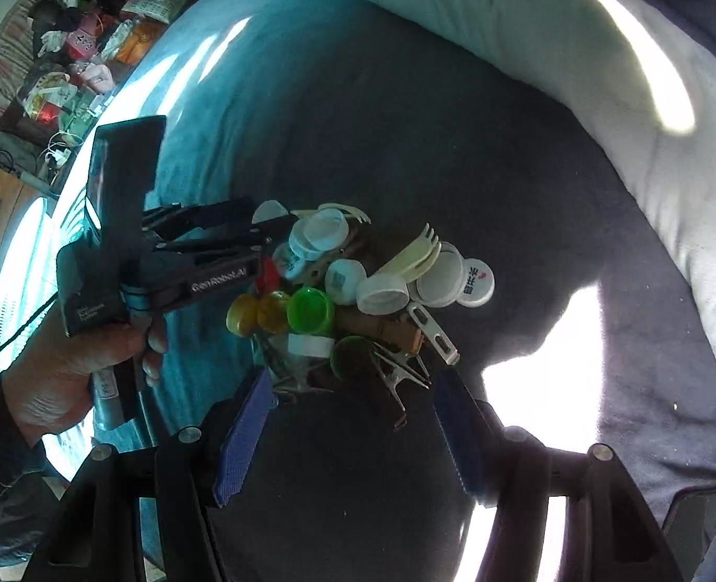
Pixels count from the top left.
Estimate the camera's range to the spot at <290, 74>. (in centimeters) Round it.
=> 31cm, roughly.
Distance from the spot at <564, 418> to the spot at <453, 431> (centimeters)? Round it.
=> 11cm
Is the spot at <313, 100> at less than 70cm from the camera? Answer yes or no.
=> yes
